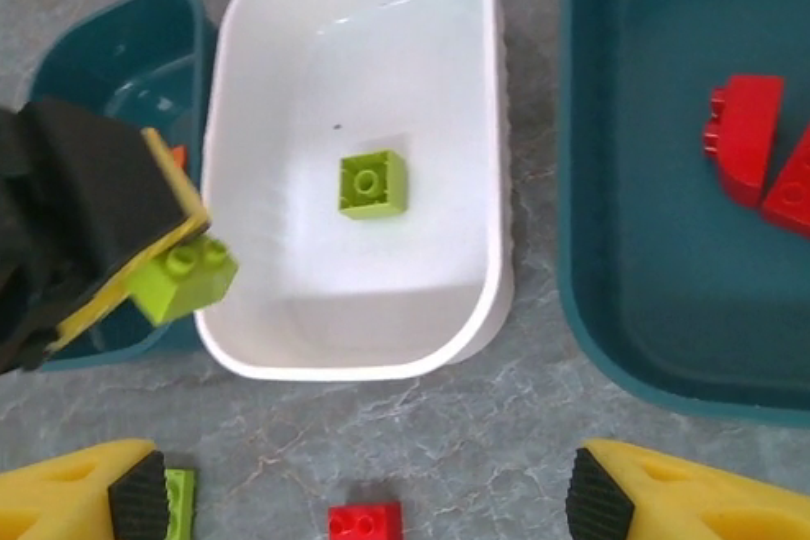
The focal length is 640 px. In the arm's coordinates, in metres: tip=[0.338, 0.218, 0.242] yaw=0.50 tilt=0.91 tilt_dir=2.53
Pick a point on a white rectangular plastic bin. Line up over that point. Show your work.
White rectangular plastic bin: pixel (494, 86)
Spot straight below the gripper: (618, 453)
Offset right in the image ≈ -0.024 m
Offset up in the image ≈ 0.153 m
Image right, in the arm's axes = (cos(yaw), sin(yaw)) = (cos(0.50), sin(0.50)) = (0.878, 0.479)
Image up, in the arm's axes = (-sin(yaw), cos(yaw)) = (-0.479, 0.878)
Move = offset right * image right + offset up * image up = -0.024 * (0.878, 0.479) + 0.153 * (-0.479, 0.878) = (-0.094, 0.123) m
Target = tip + move = (0.338, 0.218) + (-0.094, 0.123) = (0.244, 0.341) m
Length of the move = sqrt((-0.094)^2 + 0.123^2) = 0.155 m
Lined up before the move (within 0.02 m)? 0.155 >= 0.02, so no
